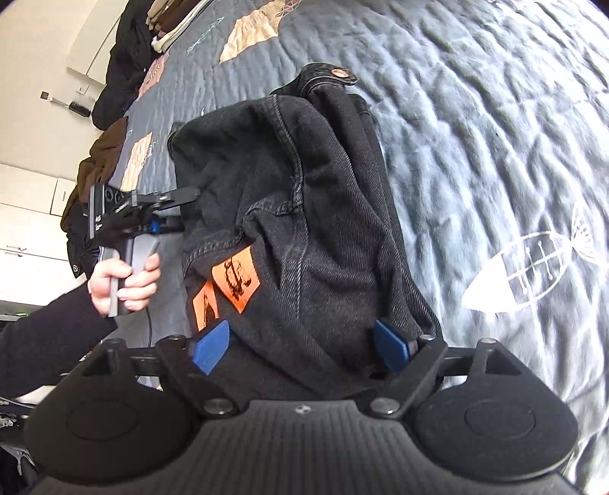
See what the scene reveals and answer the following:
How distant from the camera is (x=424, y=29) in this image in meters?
0.23

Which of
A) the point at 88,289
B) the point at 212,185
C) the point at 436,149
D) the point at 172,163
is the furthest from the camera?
the point at 172,163

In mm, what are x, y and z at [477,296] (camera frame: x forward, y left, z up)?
(196, -142, -32)

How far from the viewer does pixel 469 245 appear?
0.20 meters

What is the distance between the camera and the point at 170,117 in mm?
612

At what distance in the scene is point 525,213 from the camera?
0.17 metres

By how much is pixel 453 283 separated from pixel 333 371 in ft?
0.39

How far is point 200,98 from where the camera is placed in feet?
1.74

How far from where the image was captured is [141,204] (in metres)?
0.28

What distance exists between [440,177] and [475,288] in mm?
99

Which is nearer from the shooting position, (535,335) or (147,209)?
(535,335)

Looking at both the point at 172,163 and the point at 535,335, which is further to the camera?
the point at 172,163

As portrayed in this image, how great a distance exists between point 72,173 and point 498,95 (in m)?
2.71

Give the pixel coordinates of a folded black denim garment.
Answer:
[305, 213]

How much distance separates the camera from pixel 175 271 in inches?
18.07

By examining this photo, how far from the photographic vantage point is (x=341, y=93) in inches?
8.96

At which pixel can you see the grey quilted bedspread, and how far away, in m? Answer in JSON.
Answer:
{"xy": [476, 133], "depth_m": 0.201}

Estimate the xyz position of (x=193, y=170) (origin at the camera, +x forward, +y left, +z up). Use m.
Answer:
(0.289, 0.119, 0.095)

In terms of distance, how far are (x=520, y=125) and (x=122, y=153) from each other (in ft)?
3.76
